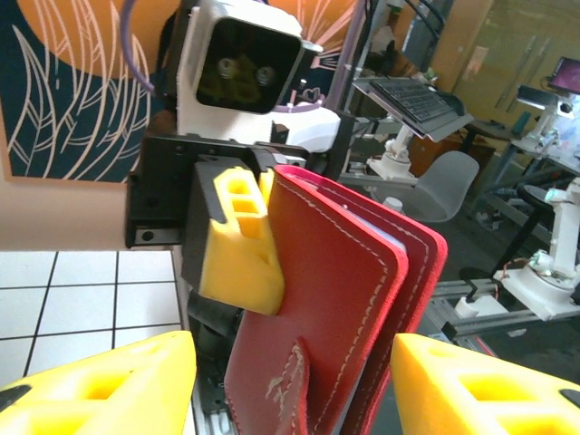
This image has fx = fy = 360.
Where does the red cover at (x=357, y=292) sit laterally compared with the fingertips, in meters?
0.016 m right.
